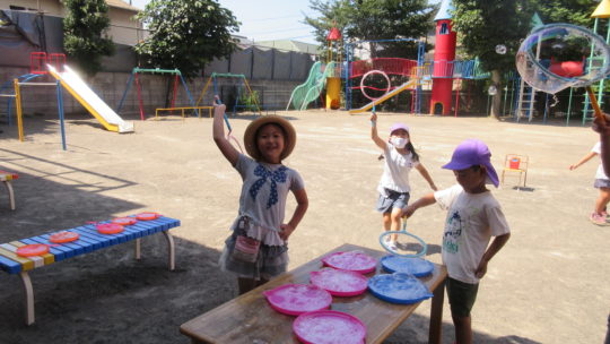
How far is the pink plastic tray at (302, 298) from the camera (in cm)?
211.5
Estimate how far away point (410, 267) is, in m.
2.586
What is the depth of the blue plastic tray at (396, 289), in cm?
227.3
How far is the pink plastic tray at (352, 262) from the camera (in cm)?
264.1
